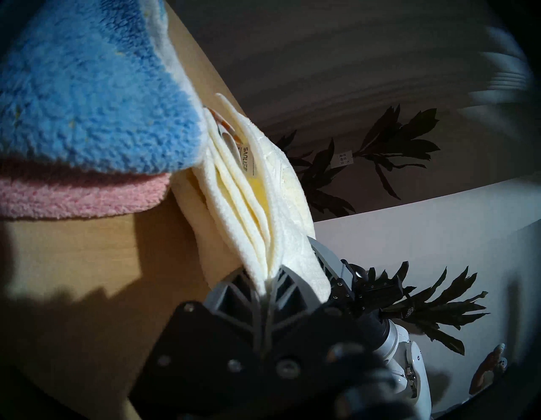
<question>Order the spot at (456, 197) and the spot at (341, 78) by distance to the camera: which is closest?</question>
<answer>the spot at (456, 197)</answer>
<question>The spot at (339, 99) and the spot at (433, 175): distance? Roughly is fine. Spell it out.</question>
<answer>sixty-nine centimetres</answer>
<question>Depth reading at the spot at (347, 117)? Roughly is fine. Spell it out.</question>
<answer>one hundred sixteen centimetres</answer>
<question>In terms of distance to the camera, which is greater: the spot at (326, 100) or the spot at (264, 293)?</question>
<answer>the spot at (326, 100)</answer>
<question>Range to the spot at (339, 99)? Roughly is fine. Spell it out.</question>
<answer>one hundred two centimetres</answer>
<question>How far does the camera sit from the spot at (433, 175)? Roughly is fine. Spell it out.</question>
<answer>one hundred six centimetres</answer>
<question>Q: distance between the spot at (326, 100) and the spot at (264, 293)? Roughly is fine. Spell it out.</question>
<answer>one hundred fourteen centimetres</answer>
